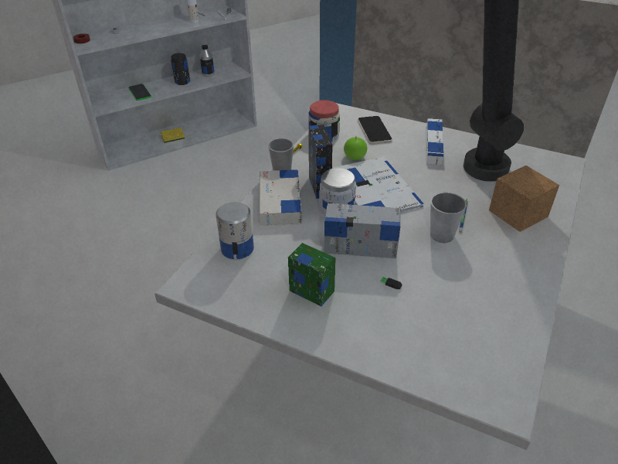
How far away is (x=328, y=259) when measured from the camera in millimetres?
1088

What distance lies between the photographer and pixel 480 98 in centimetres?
175.4

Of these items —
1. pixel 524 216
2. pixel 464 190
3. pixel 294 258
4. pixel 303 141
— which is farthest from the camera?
pixel 303 141

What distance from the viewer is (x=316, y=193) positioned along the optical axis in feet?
4.546

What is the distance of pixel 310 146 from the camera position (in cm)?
138.1

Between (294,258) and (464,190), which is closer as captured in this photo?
(294,258)

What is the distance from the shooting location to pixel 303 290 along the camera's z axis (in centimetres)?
112.9

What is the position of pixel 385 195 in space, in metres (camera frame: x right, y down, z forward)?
(0.192, -0.092, 1.390)

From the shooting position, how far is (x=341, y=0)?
7.839 feet

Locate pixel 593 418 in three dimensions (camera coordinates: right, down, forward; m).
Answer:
(0.891, 0.584, 1.742)

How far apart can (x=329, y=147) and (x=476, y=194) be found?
0.401 metres

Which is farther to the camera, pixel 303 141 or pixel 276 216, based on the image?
pixel 303 141

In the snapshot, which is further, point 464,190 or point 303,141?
point 303,141

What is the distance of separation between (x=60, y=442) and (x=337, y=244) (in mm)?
1128

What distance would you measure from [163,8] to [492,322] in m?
2.278

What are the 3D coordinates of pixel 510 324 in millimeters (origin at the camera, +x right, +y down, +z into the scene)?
(393, 180, 1088)

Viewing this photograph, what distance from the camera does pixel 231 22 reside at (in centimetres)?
268.2

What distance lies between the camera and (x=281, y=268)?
120.9cm

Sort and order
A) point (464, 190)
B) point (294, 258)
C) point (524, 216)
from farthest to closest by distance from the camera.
1. point (464, 190)
2. point (524, 216)
3. point (294, 258)

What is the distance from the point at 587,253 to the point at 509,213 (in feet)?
4.031

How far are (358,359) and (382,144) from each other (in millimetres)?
748

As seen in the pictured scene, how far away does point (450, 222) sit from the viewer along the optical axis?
1216 mm

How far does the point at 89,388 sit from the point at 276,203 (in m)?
1.013
